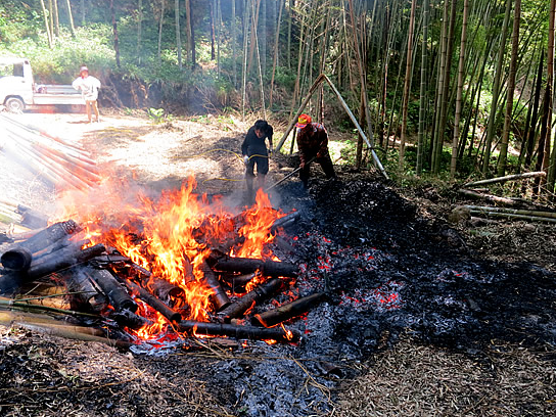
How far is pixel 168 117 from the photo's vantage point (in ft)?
51.3

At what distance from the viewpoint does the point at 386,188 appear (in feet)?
23.8

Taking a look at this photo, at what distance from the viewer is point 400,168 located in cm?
888

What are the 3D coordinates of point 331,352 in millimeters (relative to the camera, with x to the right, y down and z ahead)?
(492, 1314, 3550)

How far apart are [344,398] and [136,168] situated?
8069 mm

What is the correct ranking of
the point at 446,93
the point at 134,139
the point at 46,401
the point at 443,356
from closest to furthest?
the point at 46,401
the point at 443,356
the point at 446,93
the point at 134,139

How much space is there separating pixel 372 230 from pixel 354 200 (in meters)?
1.24

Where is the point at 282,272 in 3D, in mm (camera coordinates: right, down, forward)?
(58, 783, 4781)

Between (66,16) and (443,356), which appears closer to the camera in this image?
(443,356)

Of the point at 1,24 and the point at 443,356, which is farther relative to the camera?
the point at 1,24

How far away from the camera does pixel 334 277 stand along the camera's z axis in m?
4.90

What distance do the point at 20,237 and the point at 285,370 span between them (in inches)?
145

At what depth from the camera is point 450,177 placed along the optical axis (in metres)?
7.71

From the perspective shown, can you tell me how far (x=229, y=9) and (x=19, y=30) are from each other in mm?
11922

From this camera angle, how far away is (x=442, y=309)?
162 inches

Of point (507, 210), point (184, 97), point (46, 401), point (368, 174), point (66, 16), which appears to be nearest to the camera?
point (46, 401)

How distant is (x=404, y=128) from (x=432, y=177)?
1.32 metres

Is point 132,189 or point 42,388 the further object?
point 132,189

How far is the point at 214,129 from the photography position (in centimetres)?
1357

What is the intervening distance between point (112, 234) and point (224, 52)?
1920 centimetres

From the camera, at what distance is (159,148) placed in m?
11.4

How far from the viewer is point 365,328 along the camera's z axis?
390cm

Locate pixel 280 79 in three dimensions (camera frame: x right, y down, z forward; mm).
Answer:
(129, -6126, 18681)
